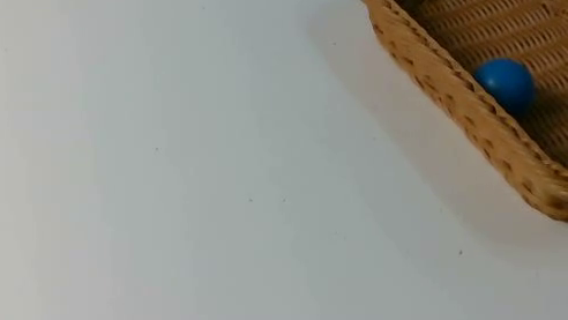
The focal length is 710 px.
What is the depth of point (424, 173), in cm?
49.7
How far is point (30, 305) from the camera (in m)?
0.445
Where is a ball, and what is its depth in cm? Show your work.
Position in the image: (506, 84)
Edge pixels: (487, 60), (531, 104)
Apparent size = sqrt((531 - 487)^2 + (104 - 60)^2) = 62 px
Physical size: about 4.6 cm
Depth = focal length * physical size / apparent size = 710 * 4.6 / 62 = 52.7 cm
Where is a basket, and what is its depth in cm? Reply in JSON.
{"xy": [428, 56], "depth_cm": 50.5}
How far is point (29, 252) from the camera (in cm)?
47.4
